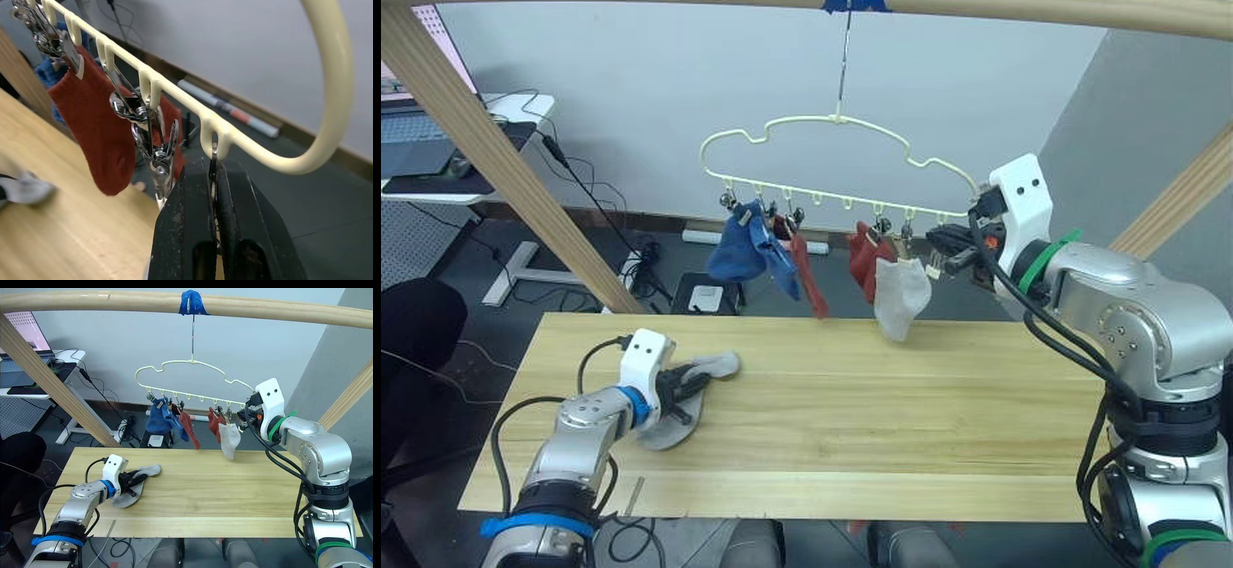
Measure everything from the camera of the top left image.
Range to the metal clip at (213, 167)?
8.7 cm from the camera.

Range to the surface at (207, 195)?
7.1 cm from the camera.

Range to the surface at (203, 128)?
9.4 cm from the camera.

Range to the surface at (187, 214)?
6.5 cm from the camera.

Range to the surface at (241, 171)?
8.1 cm from the camera.

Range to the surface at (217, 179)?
8.2 cm from the camera.

